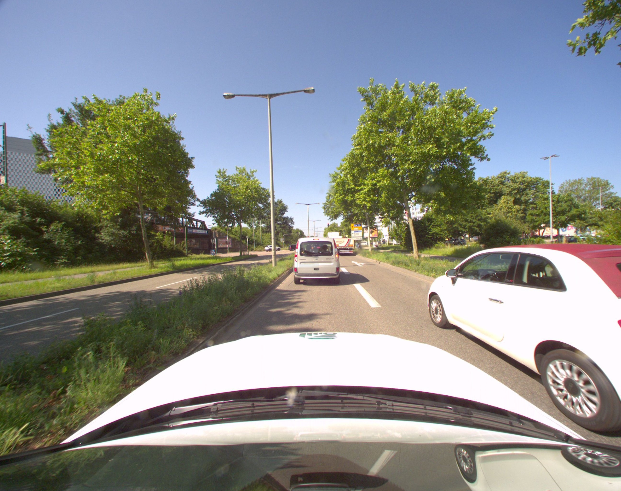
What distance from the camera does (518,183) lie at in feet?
231

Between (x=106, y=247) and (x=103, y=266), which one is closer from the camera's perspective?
(x=103, y=266)

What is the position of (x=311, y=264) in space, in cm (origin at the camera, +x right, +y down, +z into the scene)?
(-12, 71, 821)

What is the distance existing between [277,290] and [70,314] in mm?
5215

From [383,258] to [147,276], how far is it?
15.5 meters

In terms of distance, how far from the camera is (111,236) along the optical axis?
1058 inches

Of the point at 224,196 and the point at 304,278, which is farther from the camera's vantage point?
the point at 224,196

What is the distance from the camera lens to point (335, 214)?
43245 millimetres

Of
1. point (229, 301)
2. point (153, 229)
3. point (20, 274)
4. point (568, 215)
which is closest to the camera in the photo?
point (229, 301)

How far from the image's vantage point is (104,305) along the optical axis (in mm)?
6642

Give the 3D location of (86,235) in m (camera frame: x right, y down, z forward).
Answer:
(-24.43, -0.94, 24.86)

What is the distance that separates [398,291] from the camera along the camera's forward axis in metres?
7.37

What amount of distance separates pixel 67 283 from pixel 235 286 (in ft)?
32.2

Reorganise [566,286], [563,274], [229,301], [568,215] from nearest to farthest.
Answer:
[566,286] → [563,274] → [229,301] → [568,215]

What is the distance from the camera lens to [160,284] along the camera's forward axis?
1041cm

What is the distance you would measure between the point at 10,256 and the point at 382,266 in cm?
2613

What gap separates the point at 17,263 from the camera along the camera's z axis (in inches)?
635

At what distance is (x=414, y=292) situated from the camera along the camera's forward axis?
7.10m

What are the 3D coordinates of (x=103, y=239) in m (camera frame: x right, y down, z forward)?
(-24.45, -0.50, 26.88)

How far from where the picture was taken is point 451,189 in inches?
523

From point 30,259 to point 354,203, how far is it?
29711 millimetres

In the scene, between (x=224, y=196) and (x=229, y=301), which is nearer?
(x=229, y=301)

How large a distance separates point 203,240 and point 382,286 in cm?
6298
